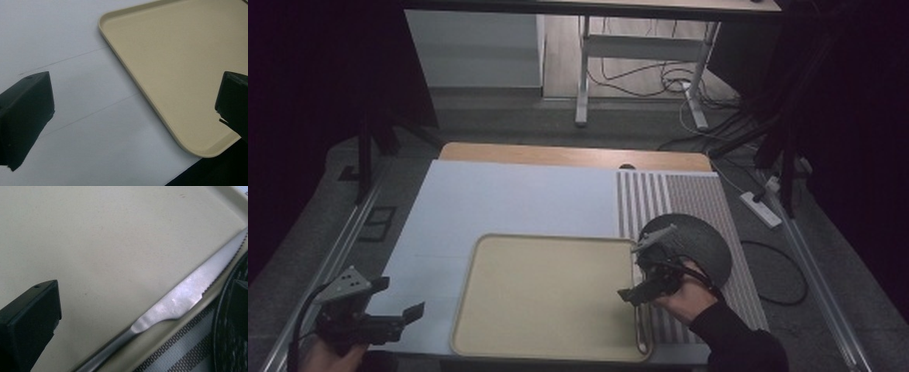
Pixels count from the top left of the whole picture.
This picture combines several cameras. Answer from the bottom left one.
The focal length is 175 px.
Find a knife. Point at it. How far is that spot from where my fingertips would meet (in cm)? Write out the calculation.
Where the fingertips would meet: at (140, 285), depth: about 11.2 cm
Knife: at (181, 300), depth: about 14.4 cm
Ahead = object depth - fingertip depth = 14.4 - 11.2 = 3.2 cm
Right of the fingertips: about 3.7 cm
Down from the fingertips: about 1.4 cm
Total distance = sqrt(ahead^2 + right^2 + down^2) = sqrt(3.2^2 + 3.7^2 + 1.4^2) = 5.1 cm
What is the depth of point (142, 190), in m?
0.168
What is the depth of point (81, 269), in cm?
15.7
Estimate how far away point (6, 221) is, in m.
0.171
